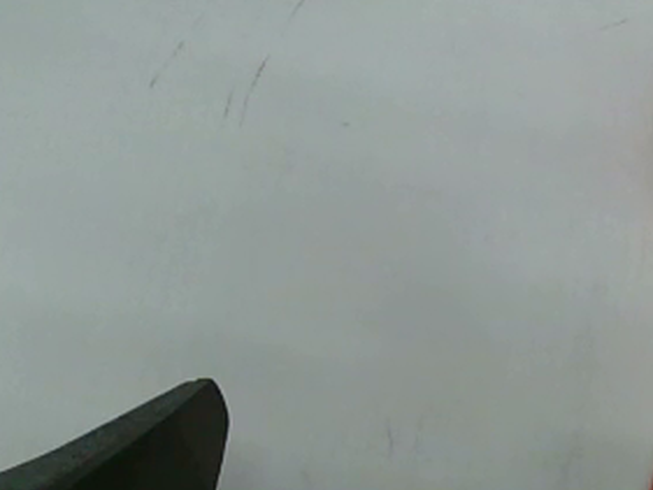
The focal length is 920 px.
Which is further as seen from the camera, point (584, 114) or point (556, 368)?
point (584, 114)

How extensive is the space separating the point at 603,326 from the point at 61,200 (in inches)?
5.64

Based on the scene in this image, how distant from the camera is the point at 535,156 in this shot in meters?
0.234

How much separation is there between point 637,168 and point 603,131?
15mm

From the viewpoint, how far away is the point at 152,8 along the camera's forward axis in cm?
28.2

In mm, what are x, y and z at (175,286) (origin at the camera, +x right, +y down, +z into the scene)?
(-36, 11, 235)

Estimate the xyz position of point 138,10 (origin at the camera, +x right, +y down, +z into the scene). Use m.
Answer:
(-0.053, -0.068, 0.282)

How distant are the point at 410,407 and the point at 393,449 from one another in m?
0.010

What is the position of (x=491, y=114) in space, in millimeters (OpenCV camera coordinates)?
(44, -35, 243)

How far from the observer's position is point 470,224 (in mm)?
228

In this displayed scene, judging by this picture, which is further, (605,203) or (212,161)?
(212,161)

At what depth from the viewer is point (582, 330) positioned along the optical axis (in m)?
0.209

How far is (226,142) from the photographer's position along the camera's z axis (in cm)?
25.4

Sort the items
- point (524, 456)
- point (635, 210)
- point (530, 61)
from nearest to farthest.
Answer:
point (524, 456) < point (635, 210) < point (530, 61)

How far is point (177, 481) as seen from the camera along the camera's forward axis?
5.28 inches

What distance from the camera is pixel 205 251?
9.39 inches

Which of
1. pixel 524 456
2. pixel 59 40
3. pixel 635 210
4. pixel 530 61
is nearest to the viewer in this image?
pixel 524 456

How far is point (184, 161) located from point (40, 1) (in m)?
0.077

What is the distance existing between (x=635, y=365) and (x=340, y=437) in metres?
0.070

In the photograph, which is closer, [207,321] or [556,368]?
[556,368]

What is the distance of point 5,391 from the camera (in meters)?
0.230

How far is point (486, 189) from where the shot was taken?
232mm
